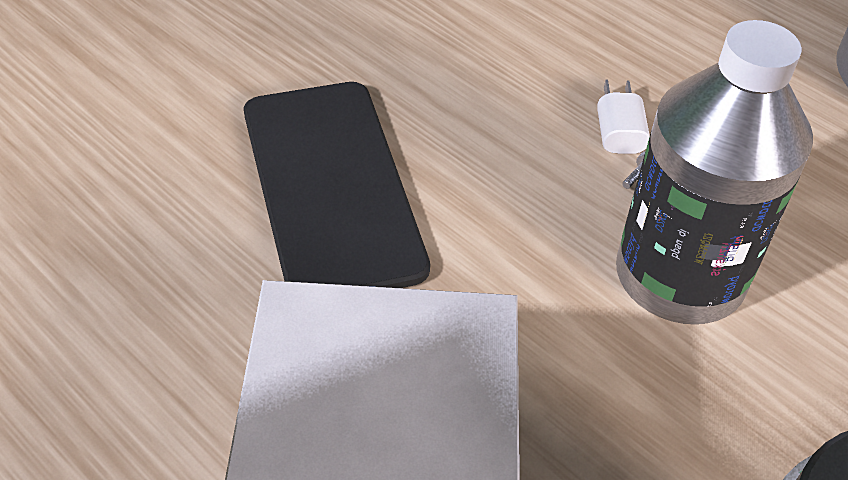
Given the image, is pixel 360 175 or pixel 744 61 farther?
pixel 360 175

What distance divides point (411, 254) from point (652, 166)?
5.14 inches

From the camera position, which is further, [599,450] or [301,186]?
[301,186]

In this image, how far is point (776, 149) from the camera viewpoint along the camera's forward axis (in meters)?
0.429

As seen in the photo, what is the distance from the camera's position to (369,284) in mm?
510

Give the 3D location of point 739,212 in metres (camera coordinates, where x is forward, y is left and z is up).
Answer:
(0.446, -0.136, 0.012)

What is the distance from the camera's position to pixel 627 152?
584 millimetres

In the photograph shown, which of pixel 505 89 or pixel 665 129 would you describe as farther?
pixel 505 89

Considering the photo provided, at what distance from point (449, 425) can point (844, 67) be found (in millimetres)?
392

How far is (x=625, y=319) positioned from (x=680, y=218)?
0.237 feet

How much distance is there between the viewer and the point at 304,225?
53.2 centimetres

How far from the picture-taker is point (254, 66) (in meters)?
0.623

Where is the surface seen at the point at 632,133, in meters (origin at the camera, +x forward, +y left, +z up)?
(0.572, -0.116, 0.059)

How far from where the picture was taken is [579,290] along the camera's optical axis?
1.710 feet

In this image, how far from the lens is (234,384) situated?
479mm

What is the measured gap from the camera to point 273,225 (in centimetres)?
53.3

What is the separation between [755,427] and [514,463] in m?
0.164
